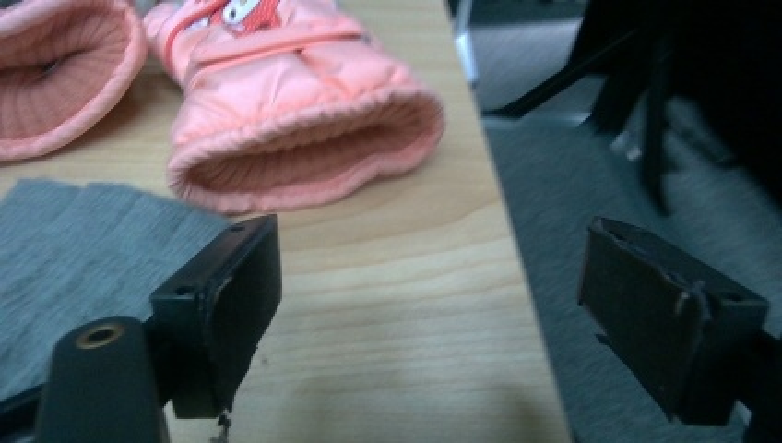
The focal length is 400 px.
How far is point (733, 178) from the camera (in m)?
1.133
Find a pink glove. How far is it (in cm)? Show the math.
Location: (310, 117)
Endpoints: (179, 113), (416, 81)
Size in pixels = √((416 − 179)² + (113 − 81)²) = 239 px
True size ≈ 8.3 cm
Distance = focal length × true size / size in pixels = 400 × 8.3 / 239 = 13.9 cm
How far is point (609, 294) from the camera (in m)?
0.083
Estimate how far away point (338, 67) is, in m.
0.142
